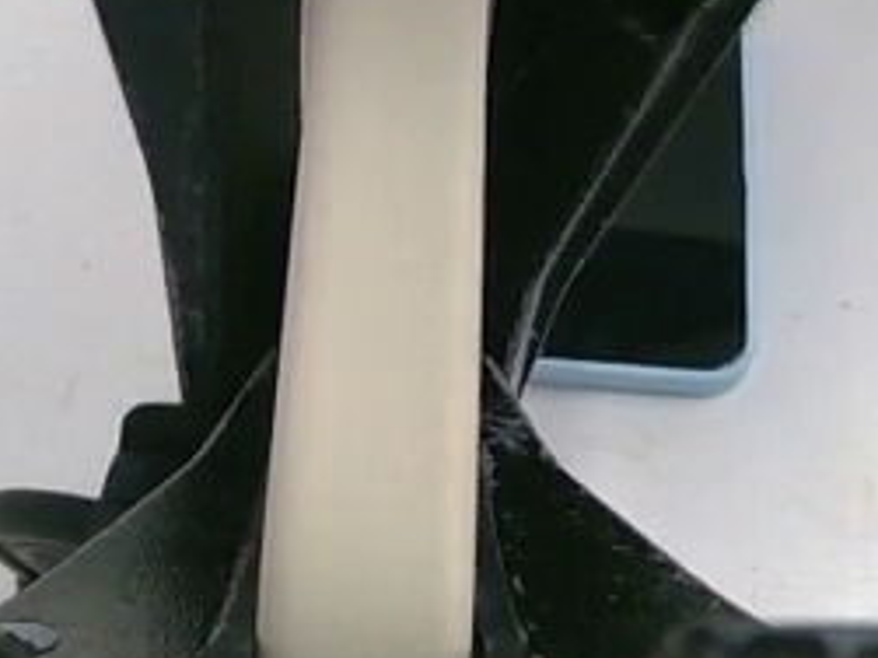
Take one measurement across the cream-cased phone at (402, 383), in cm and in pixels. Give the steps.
Physical size ≈ 1.3 cm
Endpoints: (279, 375), (475, 388)
Size in pixels = √((475 − 279)² + (388 − 375)²) = 196 px
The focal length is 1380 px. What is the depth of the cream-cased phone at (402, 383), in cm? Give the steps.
Distance = focal length × physical size / size in pixels = 1380 × 1.3 / 196 = 9.2 cm
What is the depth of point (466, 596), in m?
0.083
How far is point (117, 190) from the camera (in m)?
0.409
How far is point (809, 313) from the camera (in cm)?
38.4
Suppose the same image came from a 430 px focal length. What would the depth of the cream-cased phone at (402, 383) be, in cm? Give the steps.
Distance = focal length × physical size / size in pixels = 430 × 1.3 / 196 = 2.9 cm
